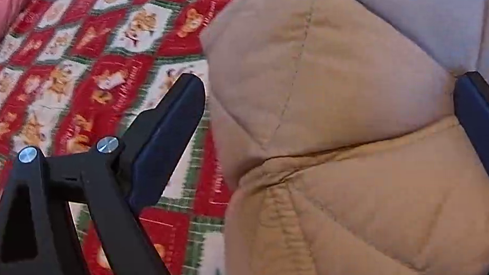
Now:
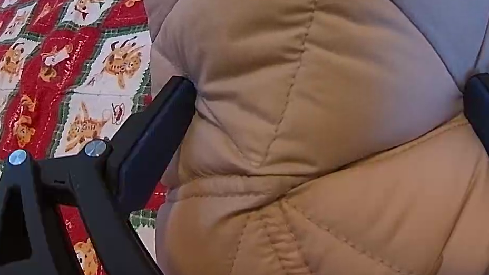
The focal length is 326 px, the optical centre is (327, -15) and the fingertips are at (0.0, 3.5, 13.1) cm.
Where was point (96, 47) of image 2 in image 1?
[150, 73]
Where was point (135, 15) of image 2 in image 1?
[189, 45]
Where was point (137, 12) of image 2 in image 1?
[191, 43]
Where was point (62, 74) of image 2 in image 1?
[118, 97]
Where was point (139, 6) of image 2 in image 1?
[193, 37]
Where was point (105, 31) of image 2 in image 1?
[159, 59]
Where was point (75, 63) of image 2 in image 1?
[130, 88]
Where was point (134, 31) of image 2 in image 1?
[190, 60]
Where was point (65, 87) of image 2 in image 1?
[121, 109]
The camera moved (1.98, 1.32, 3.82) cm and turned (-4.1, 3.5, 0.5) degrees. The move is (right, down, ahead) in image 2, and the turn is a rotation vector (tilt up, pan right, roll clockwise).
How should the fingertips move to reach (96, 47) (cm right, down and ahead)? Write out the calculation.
Match in image 1: (150, 73)
Lens distortion: too large to triangulate
Depth ≈ 23.7 cm
Right of the camera ≈ -21.0 cm
Down from the camera ≈ 5.7 cm
Offset = (right, down, depth) − fingertips = (-21.0, 5.7, 23.7) − (0.0, 3.5, 13.1) = (-21.0, 2.2, 10.6) cm
Would closing now pinch that exact spot? no
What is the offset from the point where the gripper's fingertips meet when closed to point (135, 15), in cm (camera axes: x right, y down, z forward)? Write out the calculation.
Match in image 1: (189, 45)
Lens distortion: too large to triangulate
Depth ≈ 26.5 cm
Right of the camera ≈ -17.9 cm
Down from the camera ≈ 2.8 cm
Offset = (right, down, depth) − fingertips = (-17.9, 2.8, 26.5) − (0.0, 3.5, 13.1) = (-17.9, -0.7, 13.4) cm
Would closing now pinch that exact spot? no
